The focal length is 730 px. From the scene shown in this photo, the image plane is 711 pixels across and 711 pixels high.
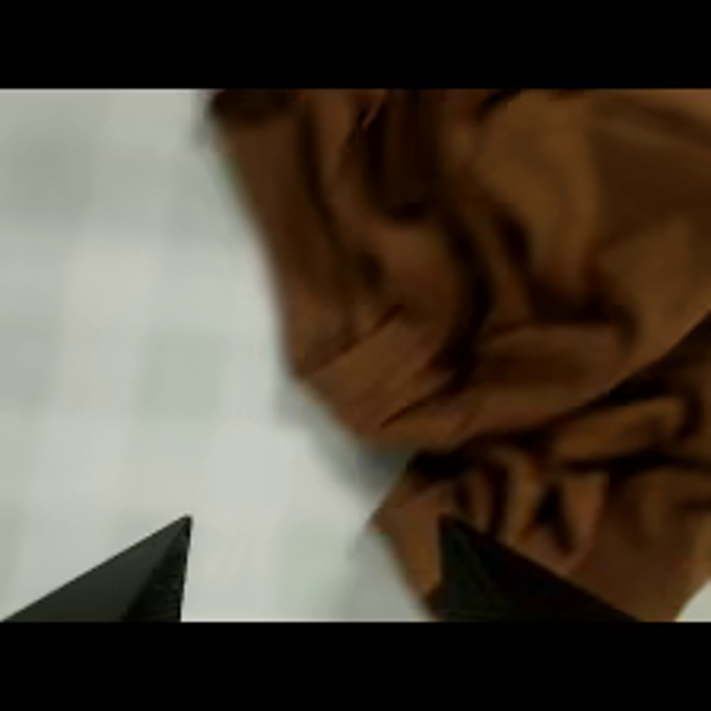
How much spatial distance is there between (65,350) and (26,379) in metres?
0.02

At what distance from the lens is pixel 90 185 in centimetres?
35.1

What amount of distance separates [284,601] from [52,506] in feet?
0.37

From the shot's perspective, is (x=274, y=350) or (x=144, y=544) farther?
(x=274, y=350)

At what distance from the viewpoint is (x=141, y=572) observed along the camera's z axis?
15.4cm

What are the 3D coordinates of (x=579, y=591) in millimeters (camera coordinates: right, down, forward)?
(54, 40, 146)

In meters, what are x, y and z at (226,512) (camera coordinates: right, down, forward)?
(-0.038, 0.054, 0.335)

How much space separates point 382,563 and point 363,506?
0.03 m

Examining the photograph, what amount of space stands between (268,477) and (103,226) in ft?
0.47

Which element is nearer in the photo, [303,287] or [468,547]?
[468,547]

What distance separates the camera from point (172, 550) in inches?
6.82

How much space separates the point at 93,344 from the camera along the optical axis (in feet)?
1.12

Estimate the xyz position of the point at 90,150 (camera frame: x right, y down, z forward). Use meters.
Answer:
(-0.106, -0.119, 0.354)

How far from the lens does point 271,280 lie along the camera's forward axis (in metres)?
0.35

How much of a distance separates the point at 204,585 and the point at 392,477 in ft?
0.33

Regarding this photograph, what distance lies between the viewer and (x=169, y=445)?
33.7 centimetres

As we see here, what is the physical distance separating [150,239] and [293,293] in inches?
2.91

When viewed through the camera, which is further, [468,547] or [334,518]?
[334,518]

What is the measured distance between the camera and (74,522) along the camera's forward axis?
328 millimetres

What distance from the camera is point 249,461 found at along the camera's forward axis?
339mm

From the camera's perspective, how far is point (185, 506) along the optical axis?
0.33 metres
